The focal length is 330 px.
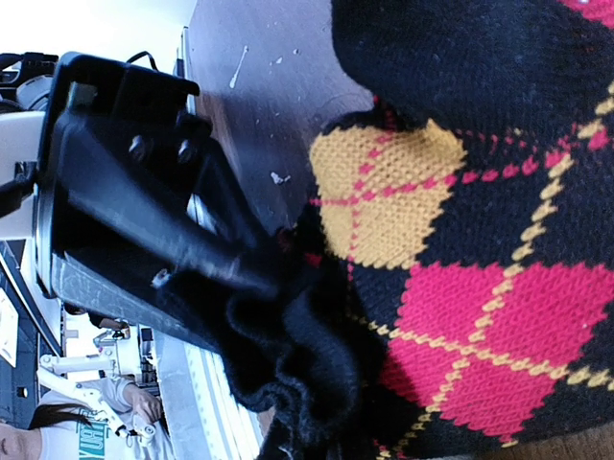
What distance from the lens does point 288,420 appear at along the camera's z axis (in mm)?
69

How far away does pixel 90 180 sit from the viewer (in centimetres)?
8.0

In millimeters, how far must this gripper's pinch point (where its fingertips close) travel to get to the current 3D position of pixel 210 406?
174

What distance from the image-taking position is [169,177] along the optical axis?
0.114 metres

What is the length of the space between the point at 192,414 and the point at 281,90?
0.327 meters

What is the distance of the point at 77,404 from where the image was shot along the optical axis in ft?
2.598

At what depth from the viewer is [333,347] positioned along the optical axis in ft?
0.230

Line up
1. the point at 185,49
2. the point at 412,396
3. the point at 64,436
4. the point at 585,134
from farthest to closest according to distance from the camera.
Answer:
the point at 64,436
the point at 185,49
the point at 412,396
the point at 585,134

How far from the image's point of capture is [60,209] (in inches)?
3.39

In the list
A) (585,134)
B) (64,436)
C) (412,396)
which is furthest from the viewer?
(64,436)

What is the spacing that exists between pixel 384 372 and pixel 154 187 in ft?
0.254

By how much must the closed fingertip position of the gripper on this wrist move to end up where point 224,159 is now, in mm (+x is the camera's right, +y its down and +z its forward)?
(-37, -83, 38)

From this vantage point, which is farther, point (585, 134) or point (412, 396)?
point (412, 396)

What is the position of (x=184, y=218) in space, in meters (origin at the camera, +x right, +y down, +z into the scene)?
(-0.034, -0.003, 0.084)

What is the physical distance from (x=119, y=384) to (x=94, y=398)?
121mm

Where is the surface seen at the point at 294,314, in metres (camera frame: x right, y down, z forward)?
(-0.004, 0.022, 0.079)

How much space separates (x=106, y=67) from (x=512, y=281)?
0.440 feet

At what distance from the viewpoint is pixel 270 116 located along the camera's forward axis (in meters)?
0.146

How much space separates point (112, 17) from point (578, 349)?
66.9 cm

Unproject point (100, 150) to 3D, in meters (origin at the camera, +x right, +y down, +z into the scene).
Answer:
(-0.062, -0.023, 0.080)

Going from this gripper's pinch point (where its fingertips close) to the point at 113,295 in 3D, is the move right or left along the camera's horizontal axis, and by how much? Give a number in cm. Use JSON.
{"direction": "left", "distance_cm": 6.5}

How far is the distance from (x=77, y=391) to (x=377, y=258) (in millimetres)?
1185

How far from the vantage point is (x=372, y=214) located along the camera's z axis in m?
0.064

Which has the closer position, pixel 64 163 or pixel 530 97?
pixel 530 97

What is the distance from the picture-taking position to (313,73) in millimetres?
115

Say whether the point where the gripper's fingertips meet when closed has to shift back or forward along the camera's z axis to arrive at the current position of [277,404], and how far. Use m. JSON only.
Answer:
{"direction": "back", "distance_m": 0.018}

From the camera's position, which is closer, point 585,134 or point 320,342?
point 585,134
